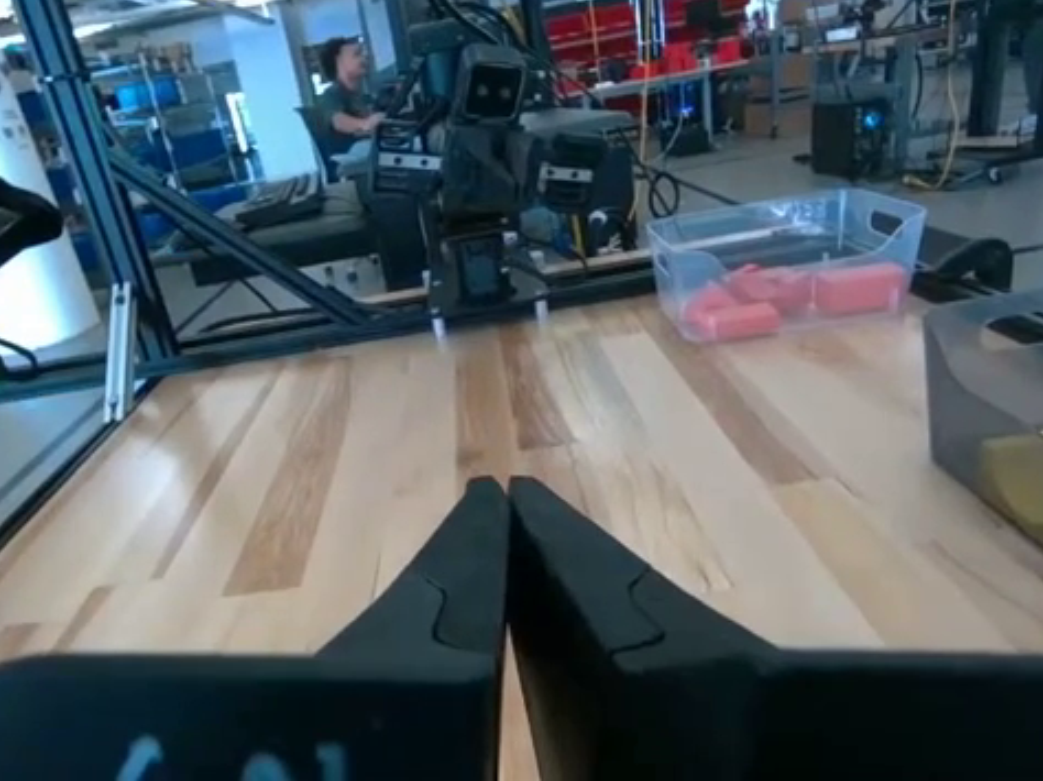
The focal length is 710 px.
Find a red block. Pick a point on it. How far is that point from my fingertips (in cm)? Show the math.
Where the fingertips would meet: at (507, 512), depth ~ 10.9 cm
Red block: at (854, 289), depth ~ 57.8 cm
Forward = object depth - fingertip depth = 57.8 - 10.9 = 46.9 cm
Right of the fingertips ~ 32.9 cm
Down from the fingertips ~ -10.2 cm
Straight-line distance = sqrt(forward**2 + right**2 + down**2) = sqrt(46.9**2 + 32.9**2 + (-10.2)**2) = 58.2 cm
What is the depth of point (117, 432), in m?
0.66
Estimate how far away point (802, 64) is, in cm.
445.7
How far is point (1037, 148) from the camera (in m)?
4.27
